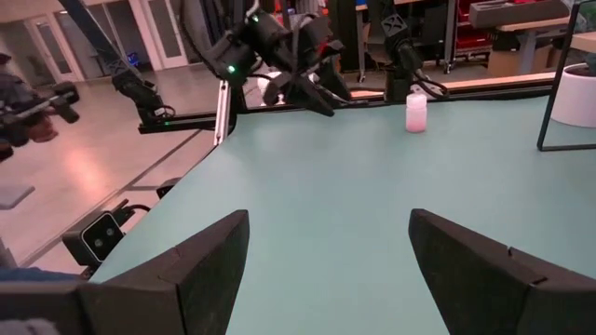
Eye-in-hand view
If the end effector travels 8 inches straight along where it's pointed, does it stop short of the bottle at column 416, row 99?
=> Yes
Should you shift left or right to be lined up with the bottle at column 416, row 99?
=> My answer: right.
